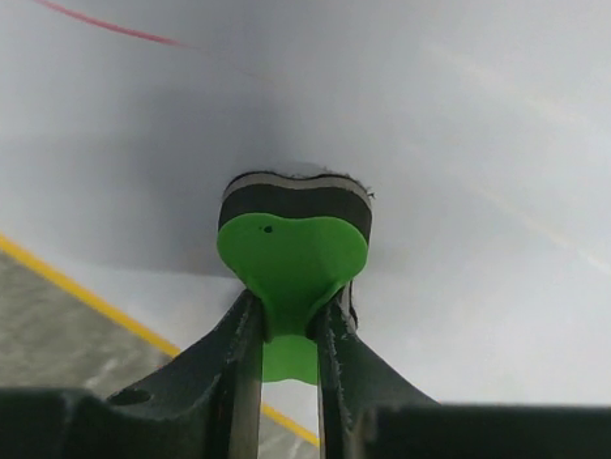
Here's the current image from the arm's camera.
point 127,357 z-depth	23.0 cm
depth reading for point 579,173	13.2 cm
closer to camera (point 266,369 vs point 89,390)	point 266,369
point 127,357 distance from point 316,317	12.9 cm
